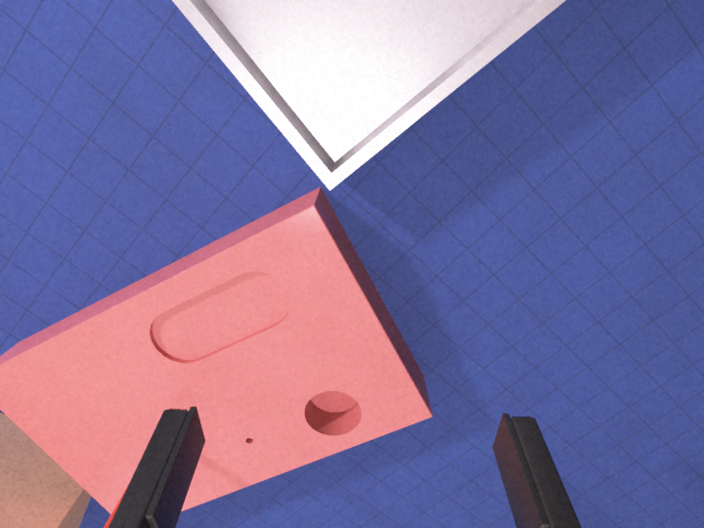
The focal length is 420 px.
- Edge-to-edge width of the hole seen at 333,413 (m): 0.032
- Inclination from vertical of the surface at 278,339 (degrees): 90
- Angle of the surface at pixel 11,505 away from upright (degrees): 0
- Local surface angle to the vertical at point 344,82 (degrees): 90
